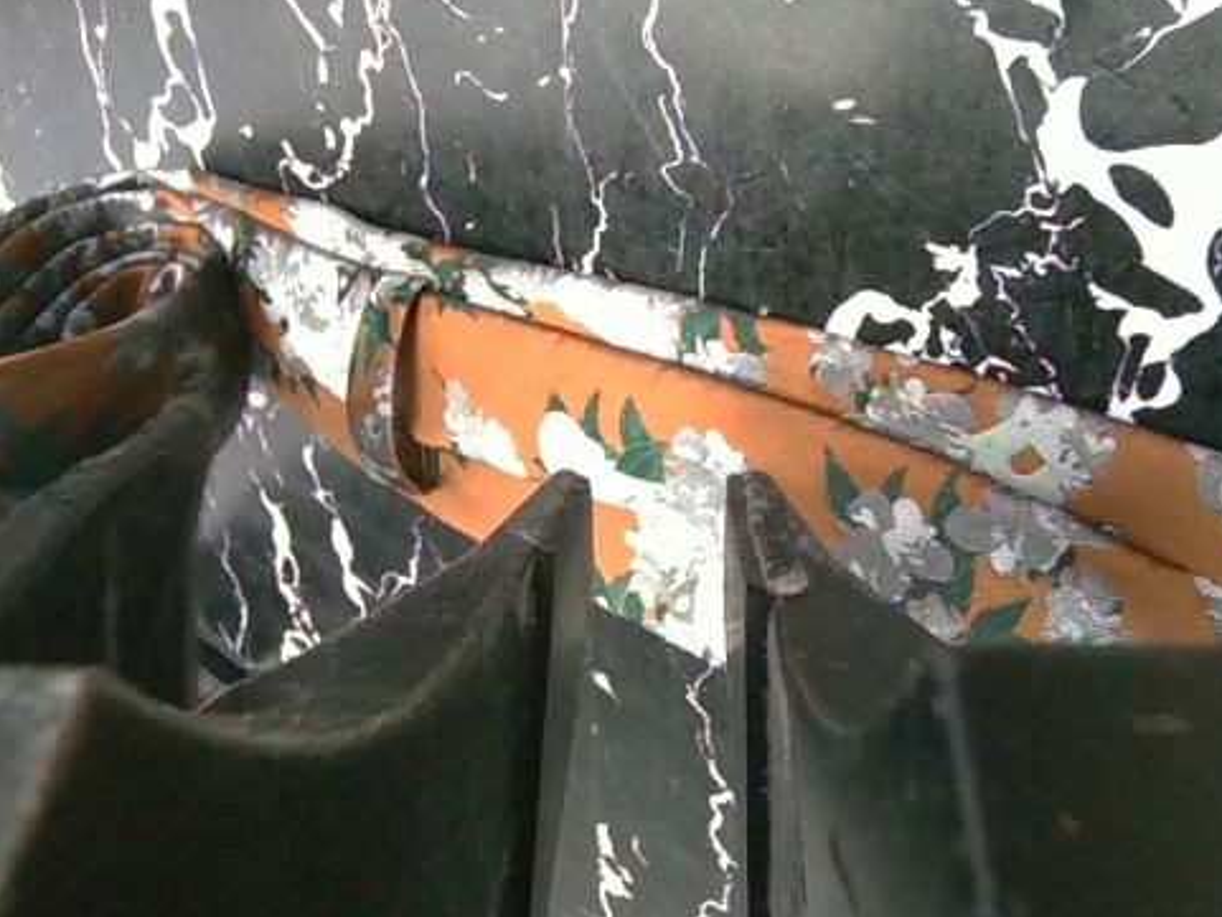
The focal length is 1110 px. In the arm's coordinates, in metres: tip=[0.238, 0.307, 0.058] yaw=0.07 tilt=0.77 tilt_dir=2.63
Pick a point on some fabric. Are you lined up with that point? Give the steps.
Fabric: at (486, 372)
Spot straight below the gripper: (803, 389)
Offset right in the image ≈ -0.067 m
Offset up in the image ≈ -0.015 m
Image right, in the arm's axes = (cos(yaw), sin(yaw)) = (cos(0.07), sin(0.07)) = (0.998, 0.070)
Image up, in the arm's axes = (-sin(yaw), cos(yaw)) = (-0.070, 0.998)
Move = offset right * image right + offset up * image up = -0.067 * (0.998, 0.070) + (-0.015) * (-0.070, 0.998) = (-0.066, -0.020) m
New position = tip + move = (0.238, 0.307) + (-0.066, -0.020) = (0.172, 0.287) m
Length of the move = sqrt((-0.066)^2 + (-0.020)^2) = 0.069 m
Lined up (within 0.02 m)? 0.069 >= 0.02, so no
